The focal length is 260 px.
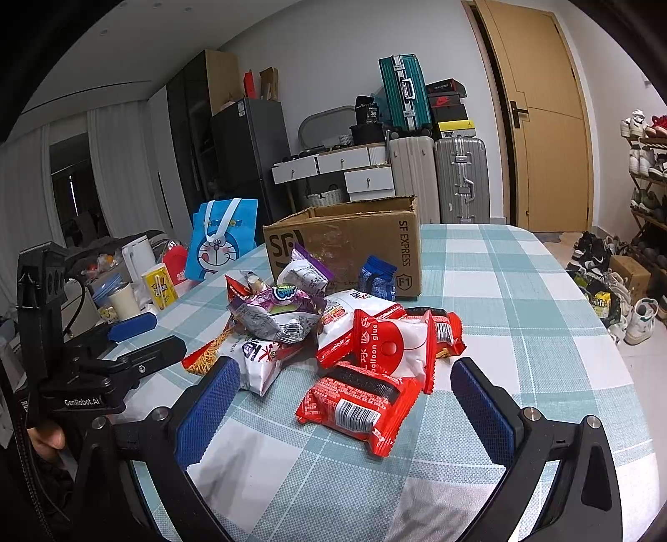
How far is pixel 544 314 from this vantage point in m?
0.247

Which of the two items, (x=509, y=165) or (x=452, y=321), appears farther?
(x=509, y=165)

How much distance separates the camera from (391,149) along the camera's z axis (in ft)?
5.516

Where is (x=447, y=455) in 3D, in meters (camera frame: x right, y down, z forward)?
(0.073, 0.119, 0.143)

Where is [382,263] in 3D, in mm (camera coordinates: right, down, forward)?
(42, -28, 282)

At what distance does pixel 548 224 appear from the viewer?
174.8 centimetres

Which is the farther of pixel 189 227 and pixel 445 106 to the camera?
pixel 189 227

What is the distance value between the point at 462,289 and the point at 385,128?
6.174 ft

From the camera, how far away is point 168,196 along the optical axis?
275.8 centimetres

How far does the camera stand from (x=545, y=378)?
17.2 centimetres

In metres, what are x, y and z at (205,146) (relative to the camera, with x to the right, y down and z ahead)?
(-1.578, -1.609, 2.246)

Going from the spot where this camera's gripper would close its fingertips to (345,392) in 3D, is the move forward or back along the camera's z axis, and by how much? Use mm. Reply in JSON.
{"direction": "forward", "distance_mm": 50}

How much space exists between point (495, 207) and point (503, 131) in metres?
0.747

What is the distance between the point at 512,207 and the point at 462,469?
2506 millimetres

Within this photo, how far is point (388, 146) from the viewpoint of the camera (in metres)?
1.696

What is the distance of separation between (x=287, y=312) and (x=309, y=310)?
24 mm

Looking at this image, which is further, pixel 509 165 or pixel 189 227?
pixel 189 227

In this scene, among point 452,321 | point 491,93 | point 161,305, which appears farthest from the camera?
point 491,93

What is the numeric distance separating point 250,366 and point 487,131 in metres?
2.474

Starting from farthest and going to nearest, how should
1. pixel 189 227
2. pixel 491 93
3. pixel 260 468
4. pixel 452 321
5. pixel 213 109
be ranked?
pixel 189 227, pixel 213 109, pixel 491 93, pixel 452 321, pixel 260 468

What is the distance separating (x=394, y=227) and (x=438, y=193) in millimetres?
1726

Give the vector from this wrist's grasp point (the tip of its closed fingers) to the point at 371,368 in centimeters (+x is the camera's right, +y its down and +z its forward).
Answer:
(2.1, 3.1, 8.1)

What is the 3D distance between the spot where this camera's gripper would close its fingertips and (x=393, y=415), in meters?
0.068

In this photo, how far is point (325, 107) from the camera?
205.2cm

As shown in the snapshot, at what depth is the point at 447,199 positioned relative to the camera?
1725 millimetres

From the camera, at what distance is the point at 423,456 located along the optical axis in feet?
0.486

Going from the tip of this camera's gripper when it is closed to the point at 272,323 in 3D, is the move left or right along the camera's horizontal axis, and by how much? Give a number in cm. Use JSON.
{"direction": "left", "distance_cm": 6.6}
